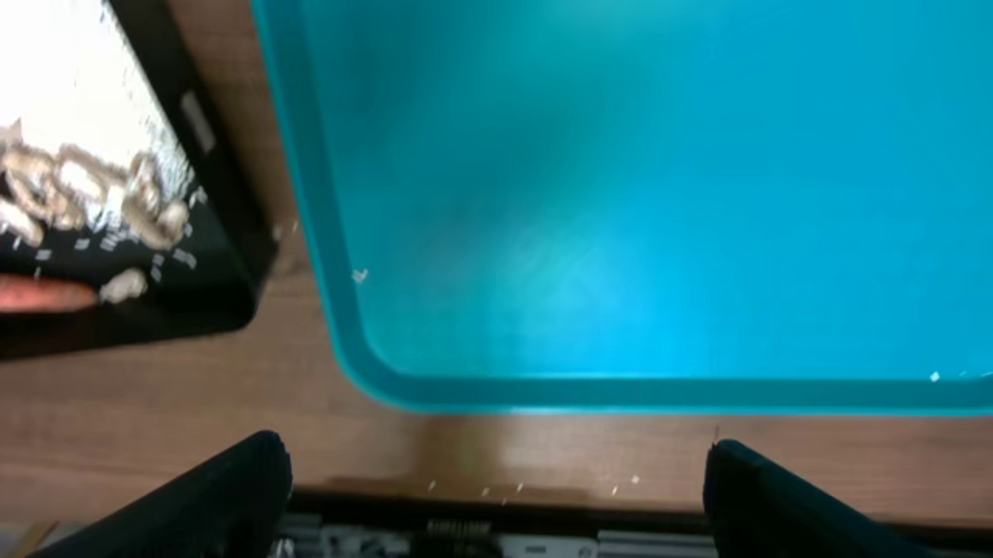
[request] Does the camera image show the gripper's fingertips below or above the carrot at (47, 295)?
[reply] below
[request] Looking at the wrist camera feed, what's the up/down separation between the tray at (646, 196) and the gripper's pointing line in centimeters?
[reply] 0.2 centimetres up
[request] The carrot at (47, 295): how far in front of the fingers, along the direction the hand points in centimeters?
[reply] 16.3 centimetres
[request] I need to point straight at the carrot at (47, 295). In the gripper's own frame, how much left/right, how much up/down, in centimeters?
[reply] 24.0 centimetres left, 5.1 centimetres down
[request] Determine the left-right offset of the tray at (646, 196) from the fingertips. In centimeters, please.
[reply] 7.1 centimetres right
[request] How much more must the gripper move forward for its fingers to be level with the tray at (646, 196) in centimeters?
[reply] 16.5 centimetres
